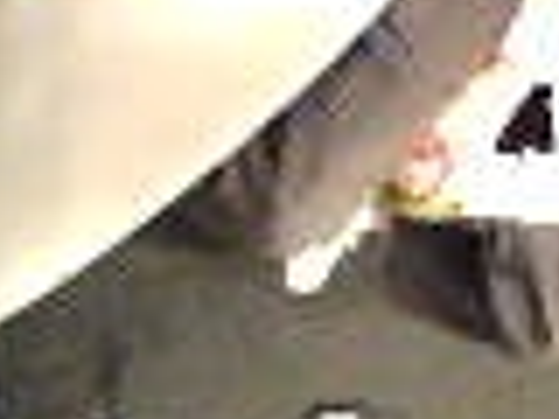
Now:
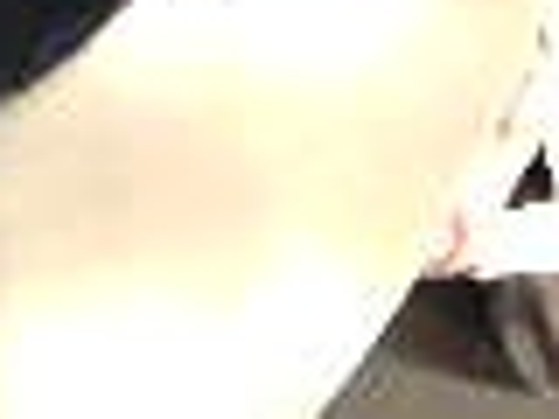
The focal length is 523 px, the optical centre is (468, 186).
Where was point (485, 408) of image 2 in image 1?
[488, 379]
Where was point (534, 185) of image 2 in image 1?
[532, 130]
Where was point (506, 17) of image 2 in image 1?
out of view
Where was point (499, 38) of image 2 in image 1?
out of view
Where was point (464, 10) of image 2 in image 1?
out of view
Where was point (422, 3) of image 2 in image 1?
out of view
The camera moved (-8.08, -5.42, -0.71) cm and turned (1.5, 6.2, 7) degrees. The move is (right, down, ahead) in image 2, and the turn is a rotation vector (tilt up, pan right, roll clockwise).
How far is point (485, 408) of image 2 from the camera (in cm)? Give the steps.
In image 1: (488, 379)
Lens distortion: too large to triangulate
Estimated depth ~ 165.6 cm
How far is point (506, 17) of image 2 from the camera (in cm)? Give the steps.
In image 1: out of view, so can't triangulate
Estimated depth ~ 23.7 cm
